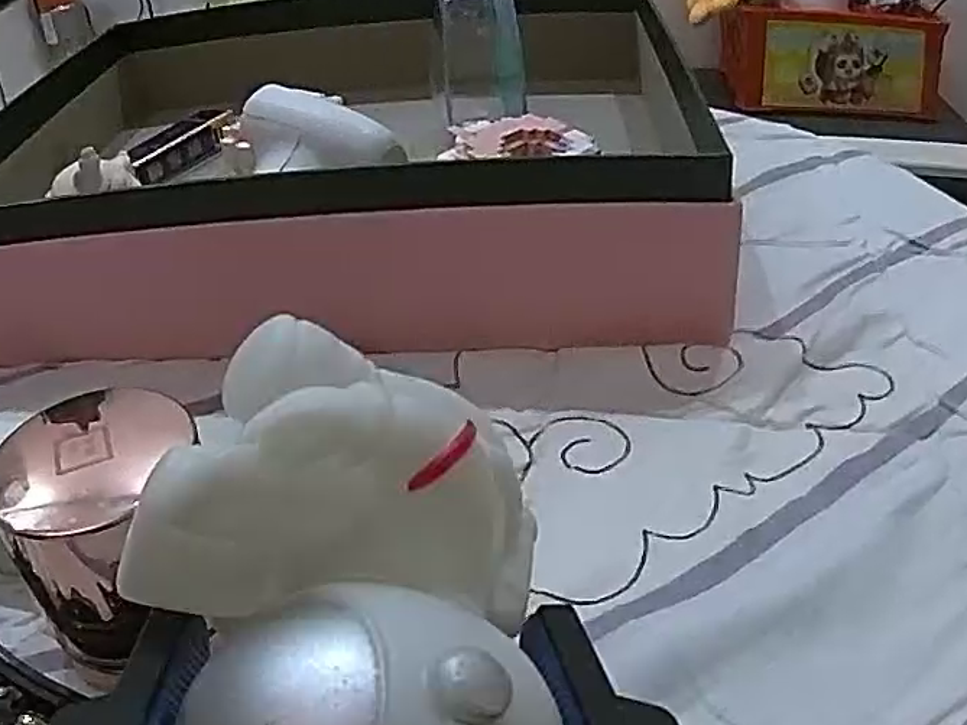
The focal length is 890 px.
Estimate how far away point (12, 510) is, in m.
0.158
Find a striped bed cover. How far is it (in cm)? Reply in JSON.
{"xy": [879, 575], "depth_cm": 16.4}
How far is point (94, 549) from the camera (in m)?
0.156
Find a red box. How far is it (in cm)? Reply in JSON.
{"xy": [839, 61], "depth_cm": 103.0}
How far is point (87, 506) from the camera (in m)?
0.155
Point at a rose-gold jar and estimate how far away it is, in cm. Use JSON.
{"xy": [68, 516], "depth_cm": 15.4}
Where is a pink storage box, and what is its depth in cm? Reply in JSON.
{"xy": [320, 282], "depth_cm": 24.8}
